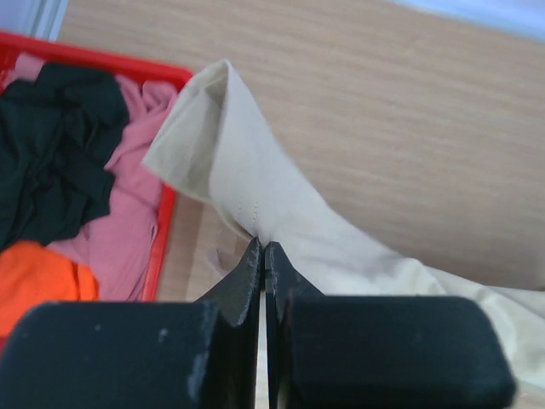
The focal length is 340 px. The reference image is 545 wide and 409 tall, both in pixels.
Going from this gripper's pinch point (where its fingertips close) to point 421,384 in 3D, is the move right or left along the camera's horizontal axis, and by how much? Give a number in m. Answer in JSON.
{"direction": "right", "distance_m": 0.017}

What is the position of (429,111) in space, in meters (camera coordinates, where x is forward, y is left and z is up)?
(0.501, -0.236, 0.144)

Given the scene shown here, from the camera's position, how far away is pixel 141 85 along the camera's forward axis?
414 millimetres

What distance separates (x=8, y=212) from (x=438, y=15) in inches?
26.09

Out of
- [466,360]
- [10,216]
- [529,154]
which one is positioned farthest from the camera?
[529,154]

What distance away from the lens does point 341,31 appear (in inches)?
19.82

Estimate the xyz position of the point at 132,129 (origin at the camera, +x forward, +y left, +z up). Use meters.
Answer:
(0.383, 0.162, 0.088)

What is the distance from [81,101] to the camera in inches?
15.44

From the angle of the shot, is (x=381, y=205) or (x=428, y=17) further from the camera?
(x=428, y=17)

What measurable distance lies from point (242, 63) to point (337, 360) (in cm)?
50.7

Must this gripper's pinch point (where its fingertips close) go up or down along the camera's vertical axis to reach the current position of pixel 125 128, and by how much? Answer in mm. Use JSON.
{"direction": "up", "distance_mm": 108}

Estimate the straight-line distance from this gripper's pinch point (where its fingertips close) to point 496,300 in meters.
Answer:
0.325

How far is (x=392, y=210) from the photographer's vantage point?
1.570 feet

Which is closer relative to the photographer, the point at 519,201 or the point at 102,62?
the point at 102,62

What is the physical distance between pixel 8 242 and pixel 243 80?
1.199 ft

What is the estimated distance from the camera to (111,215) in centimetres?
40.2

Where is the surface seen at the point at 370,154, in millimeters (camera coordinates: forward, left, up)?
(485, -140, 75)

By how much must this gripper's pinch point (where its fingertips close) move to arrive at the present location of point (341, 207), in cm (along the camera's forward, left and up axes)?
(32.3, -10.0, 1.7)

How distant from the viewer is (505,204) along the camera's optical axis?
1.622 ft

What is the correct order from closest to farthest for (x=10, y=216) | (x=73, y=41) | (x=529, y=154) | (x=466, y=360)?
(x=466, y=360) → (x=10, y=216) → (x=73, y=41) → (x=529, y=154)

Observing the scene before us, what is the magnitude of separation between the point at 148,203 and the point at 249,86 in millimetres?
220

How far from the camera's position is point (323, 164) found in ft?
1.565

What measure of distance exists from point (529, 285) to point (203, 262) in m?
0.471

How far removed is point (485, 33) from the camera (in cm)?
52.5

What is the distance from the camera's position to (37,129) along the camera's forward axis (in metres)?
0.393

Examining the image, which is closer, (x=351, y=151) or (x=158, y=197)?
(x=158, y=197)

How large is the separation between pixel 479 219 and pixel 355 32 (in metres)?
0.336
